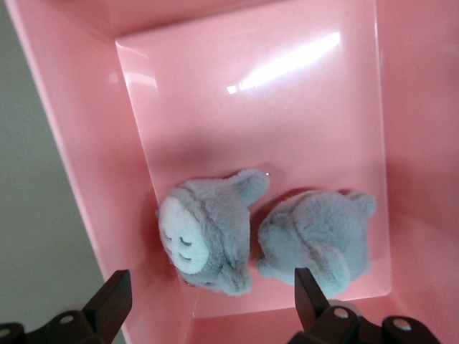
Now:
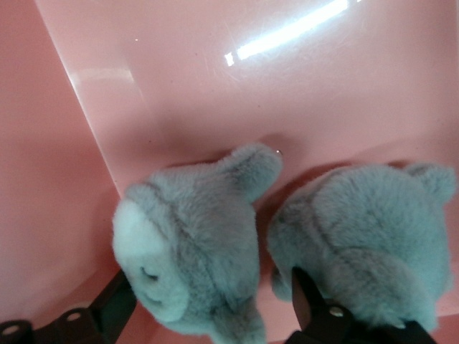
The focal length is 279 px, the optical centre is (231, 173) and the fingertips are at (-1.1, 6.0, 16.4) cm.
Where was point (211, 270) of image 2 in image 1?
[223, 241]
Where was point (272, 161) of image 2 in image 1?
[263, 181]
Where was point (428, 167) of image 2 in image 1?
[361, 195]
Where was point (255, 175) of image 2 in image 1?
[252, 189]
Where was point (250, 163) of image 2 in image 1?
[249, 181]
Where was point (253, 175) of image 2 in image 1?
[251, 188]
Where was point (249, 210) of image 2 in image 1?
[247, 210]
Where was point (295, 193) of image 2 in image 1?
[280, 204]
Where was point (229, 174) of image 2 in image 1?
[236, 187]
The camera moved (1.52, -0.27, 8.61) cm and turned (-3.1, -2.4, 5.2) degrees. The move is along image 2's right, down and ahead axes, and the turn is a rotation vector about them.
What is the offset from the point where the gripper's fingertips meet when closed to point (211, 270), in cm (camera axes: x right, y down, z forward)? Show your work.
Same point in image 1: (223, 241)
Lens distortion: small
Corrected for the turn = (223, 241) rotated by (3.1, 2.4, -5.2) degrees = (240, 225)
Shift in y = 225 − 270 = -45 px
Pixels from centre = 225 − 173 = 52 px
Depth = (focal length × move down − pixels from centre × move ahead) / shift = (279 × (-0.27) − 52 × 8.61) / (-45) = (-75.33 − 447.72) / (-45) = -523.05 / (-45) = 11.6 cm
Right of the camera = (x − centre x) × depth / focal length = (211 − 231) × 11.6 / 279 = -0.8 cm
Down from the camera = (y − centre y) × depth / focal length = (270 − 173) × 11.6 / 279 = 4.0 cm
Offset = (right, down, depth) − fingertips = (-0.8, 4.0, 11.6) − (-1.1, 6.0, 16.4) = (0.3, -2.0, -4.8) cm
If I closed now, would that point be between the fingertips? no
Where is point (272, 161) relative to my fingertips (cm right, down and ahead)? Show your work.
Same point in image 1: (263, 181)
Lens distortion: small
Corrected for the turn = (263, 181) rotated by (3.1, 2.4, -5.2) degrees = (275, 162)
Shift in x = 275 − 272 = 3 px, too small to triangulate
Depth ≈ 15.9 cm
Right of the camera = (x − centre x) × depth / focal length = (272 − 231) × 15.9 / 279 = 2.3 cm
Down from the camera = (y − centre y) × depth / focal length = (161 − 173) × 15.9 / 279 = -0.7 cm
Offset = (right, down, depth) − fingertips = (2.3, -0.7, 15.9) − (-1.1, 6.0, 16.4) = (3.4, -6.7, -0.5) cm
If I closed now, would that point be between the fingertips? no
